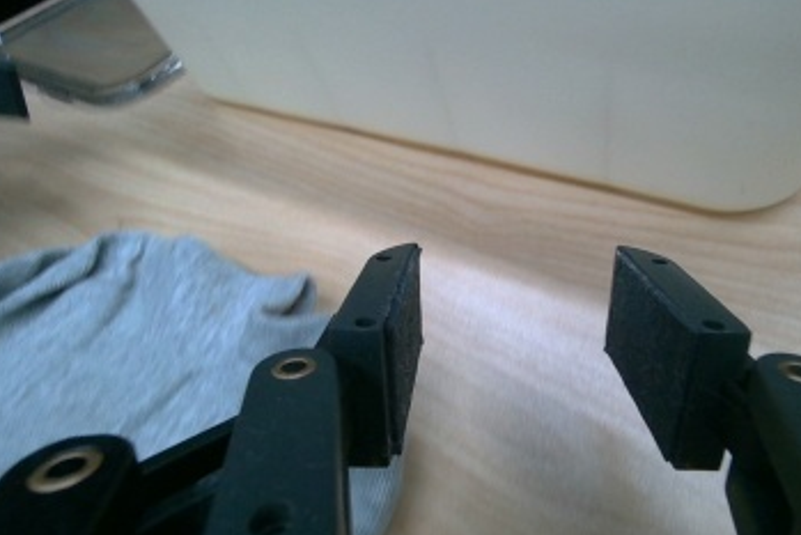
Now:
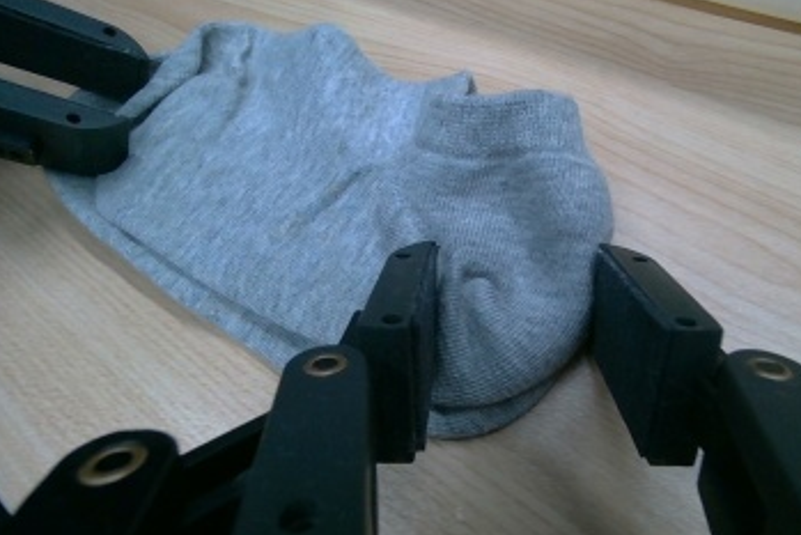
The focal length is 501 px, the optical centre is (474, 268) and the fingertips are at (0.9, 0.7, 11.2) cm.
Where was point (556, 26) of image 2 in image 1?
[385, 197]
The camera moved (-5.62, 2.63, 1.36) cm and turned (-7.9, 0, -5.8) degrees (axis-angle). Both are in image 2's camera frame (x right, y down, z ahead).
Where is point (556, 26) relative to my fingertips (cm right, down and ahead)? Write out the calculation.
Same point in image 1: (385, 197)
Lens distortion: small
Corrected for the turn = (385, 197) rotated by (7.9, 0, 5.8) degrees = (394, 116)
Disparity in x = 394 - 556 = -162 px
Pixels from centre = 394 - 474 = -80 px
Depth = (focal length * move right - pixels from centre * move ahead) / disparity = (501 * (-5.62) - (-80) * 1.36) / (-162) = (-2815.62 - (-108.8)) / (-162) = -2706.82 / (-162) = 16.7 cm
Right of the camera = (x - centre x) * depth / focal length = (556 - 474) * 16.7 / 501 = 2.7 cm
Down from the camera = (y - centre y) * depth / focal length = (26 - 268) * 16.7 / 501 = -8.1 cm
From the fingertips = (right, down, depth) - fingertips = (2.7, -8.1, 16.7) - (0.9, 0.7, 11.2) = (1.8, -8.8, 5.5) cm
Would closing now pinch that exact spot? no
